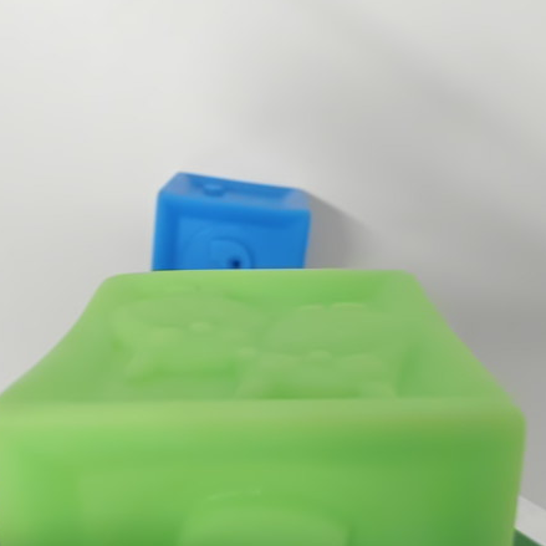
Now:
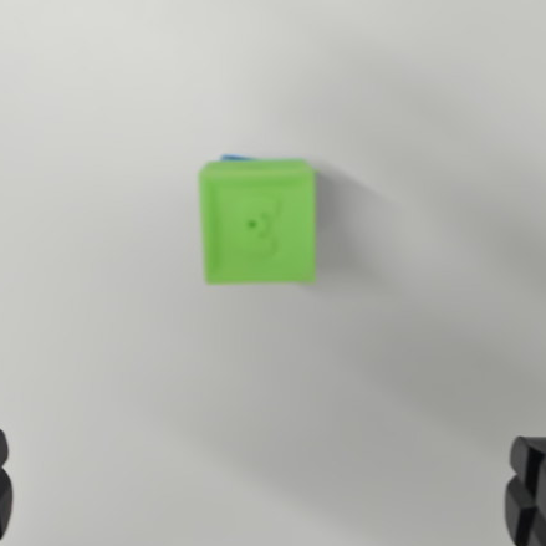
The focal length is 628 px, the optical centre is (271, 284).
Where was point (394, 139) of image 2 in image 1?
[436, 154]
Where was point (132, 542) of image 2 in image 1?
out of view
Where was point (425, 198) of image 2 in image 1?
[479, 240]
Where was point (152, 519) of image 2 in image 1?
out of view
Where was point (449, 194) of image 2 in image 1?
[515, 235]
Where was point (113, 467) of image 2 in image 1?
out of view
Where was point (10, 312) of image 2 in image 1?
out of view
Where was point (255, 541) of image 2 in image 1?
out of view
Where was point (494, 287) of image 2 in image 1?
out of view
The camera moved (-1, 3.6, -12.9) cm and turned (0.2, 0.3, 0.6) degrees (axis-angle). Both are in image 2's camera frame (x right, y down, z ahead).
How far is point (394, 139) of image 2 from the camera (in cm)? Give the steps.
Same point in image 1: (436, 154)
Lens distortion: small
Without the rotation = (436, 154) rotated by (-0.2, -0.3, -0.6) degrees = (431, 155)
Shift in x = 431 − 394 = 37 px
Pixels from centre = 431 − 271 = 160 px
Depth = (focal length × move right − pixels from centre × move ahead) / shift = (628 × (-1) − 160 × (-12.9)) / 37 = (-628 − (-2064)) / 37 = 1436 / 37 = 38.8 cm
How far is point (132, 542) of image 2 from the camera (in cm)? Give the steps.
Same point in image 1: out of view, so can't triangulate
Estimated depth ≈ 47.3 cm
